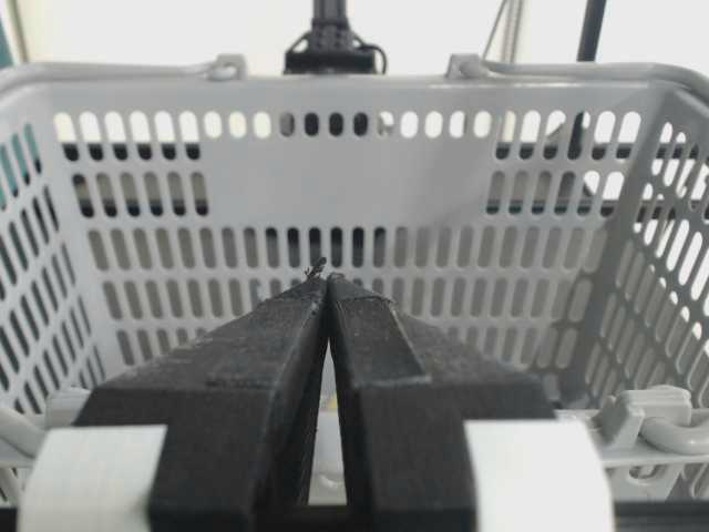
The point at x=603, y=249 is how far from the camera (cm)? Roughly 52.1 centimeters
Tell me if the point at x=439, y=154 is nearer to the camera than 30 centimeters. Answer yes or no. No
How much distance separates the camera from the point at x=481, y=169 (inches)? Roughly 18.3 inches
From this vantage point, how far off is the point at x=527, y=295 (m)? Roughly 0.535 meters
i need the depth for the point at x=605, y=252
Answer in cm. Roughly 51.8 centimeters
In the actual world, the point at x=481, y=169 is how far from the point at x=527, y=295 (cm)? Roughly 12.2 centimeters
